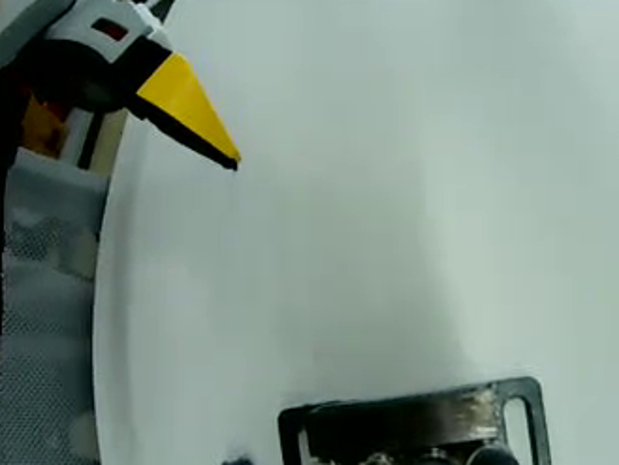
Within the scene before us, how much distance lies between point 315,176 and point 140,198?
0.484ft

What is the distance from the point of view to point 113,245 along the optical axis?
0.962 ft

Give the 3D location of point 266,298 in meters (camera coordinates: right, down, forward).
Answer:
(-0.026, 0.038, 0.232)

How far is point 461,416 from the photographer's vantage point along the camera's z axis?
0.135 m

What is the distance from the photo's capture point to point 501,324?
18.4cm

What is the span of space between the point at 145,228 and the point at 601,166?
316mm

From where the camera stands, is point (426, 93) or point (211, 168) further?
point (211, 168)

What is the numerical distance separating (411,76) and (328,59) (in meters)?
0.070

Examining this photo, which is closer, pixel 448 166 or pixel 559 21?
pixel 448 166

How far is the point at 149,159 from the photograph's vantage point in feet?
1.036

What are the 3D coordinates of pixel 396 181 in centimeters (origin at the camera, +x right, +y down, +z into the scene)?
(5.1, -3.1, 23.5)

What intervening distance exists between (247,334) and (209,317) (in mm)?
30

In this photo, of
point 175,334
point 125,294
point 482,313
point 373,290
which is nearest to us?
point 482,313

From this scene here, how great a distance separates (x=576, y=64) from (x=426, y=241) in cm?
18.9

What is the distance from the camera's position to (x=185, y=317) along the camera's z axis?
0.246 m

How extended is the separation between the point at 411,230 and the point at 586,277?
0.338 ft

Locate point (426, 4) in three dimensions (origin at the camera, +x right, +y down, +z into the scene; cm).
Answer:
(8.6, -20.3, 29.8)

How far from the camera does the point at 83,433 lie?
10.42 inches

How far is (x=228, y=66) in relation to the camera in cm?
33.1

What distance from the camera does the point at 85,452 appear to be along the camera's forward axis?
0.256 meters

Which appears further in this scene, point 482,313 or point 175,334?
point 175,334

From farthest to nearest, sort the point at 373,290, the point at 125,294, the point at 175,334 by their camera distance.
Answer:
the point at 125,294
the point at 175,334
the point at 373,290

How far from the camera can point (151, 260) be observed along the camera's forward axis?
0.895 feet
